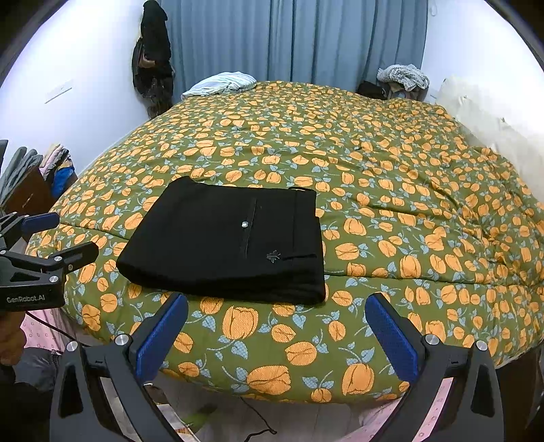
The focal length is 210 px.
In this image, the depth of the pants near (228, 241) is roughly 302 mm.
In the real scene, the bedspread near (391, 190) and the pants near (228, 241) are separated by 427 mm, point to point.
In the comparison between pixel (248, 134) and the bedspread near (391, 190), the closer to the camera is the bedspread near (391, 190).
